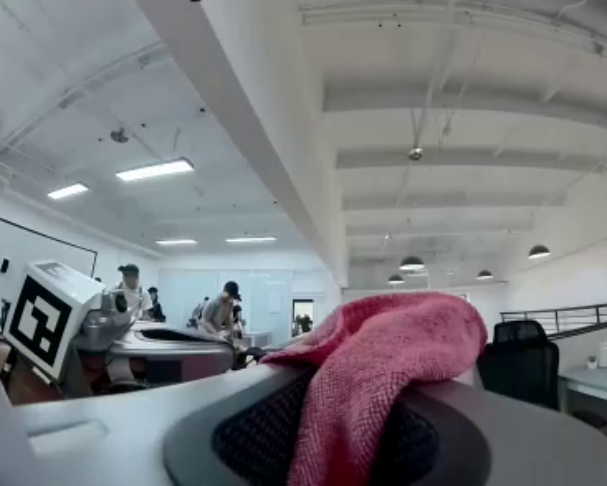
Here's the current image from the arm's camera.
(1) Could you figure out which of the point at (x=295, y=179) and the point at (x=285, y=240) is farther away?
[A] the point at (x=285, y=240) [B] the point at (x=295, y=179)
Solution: A
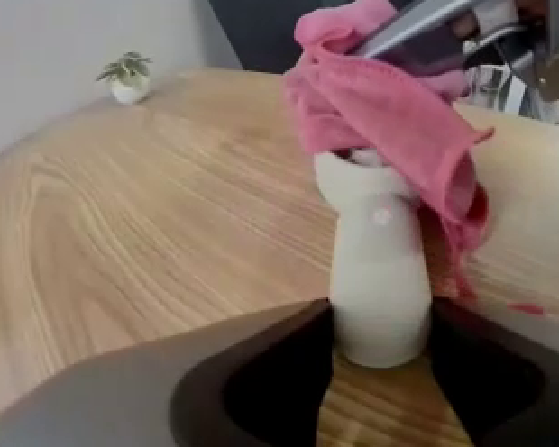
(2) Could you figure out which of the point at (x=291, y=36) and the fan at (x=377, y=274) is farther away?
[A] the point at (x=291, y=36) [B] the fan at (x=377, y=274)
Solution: A
